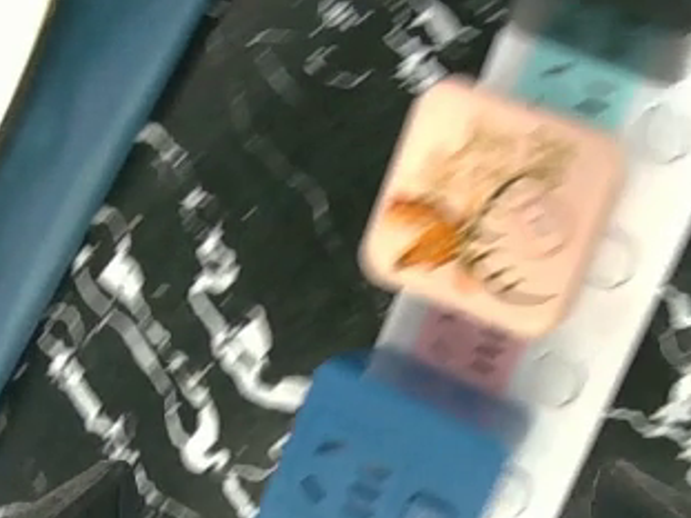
Along the image's vertical axis, the strip is displaced from the blue plug at <385, 487> in this direction: up.
Answer: to be horizontally centred in the photo, the peach plug at <489, 214> moves left.
To place the peach plug at <489, 214> at the strip, the robot would have to move it horizontally to the right in the image.
compared to the strip, the blue plug at <385, 487> is more to the left in this shot.
Considering only the image's vertical axis, the way the peach plug at <489, 214> lies from the blue plug at <385, 487> is up.
